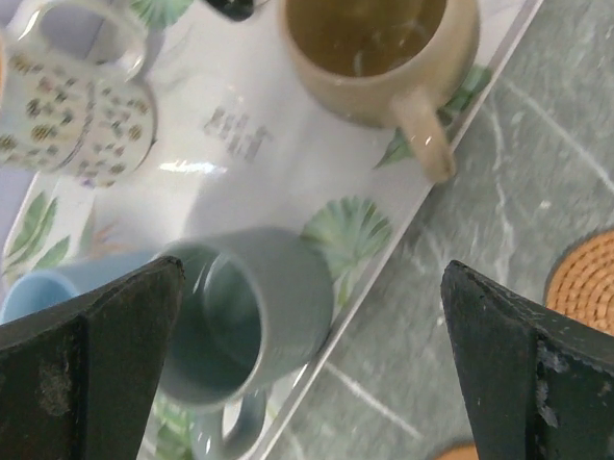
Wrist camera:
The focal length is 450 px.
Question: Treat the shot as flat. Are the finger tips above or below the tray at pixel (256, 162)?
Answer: Below.

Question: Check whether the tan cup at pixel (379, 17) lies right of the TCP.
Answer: Yes.

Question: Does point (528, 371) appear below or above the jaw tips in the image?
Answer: Below.

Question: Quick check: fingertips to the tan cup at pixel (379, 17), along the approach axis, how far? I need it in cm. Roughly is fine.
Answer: 19 cm.

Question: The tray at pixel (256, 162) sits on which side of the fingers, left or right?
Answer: Left.

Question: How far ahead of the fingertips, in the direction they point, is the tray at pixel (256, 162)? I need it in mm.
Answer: 152 mm.

